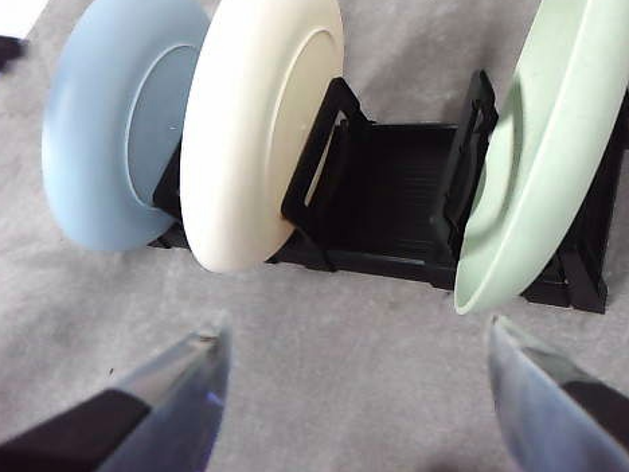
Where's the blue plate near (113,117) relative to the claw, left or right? Left, no doubt.
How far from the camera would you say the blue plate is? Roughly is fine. Roughly 0.37 metres from the viewpoint.
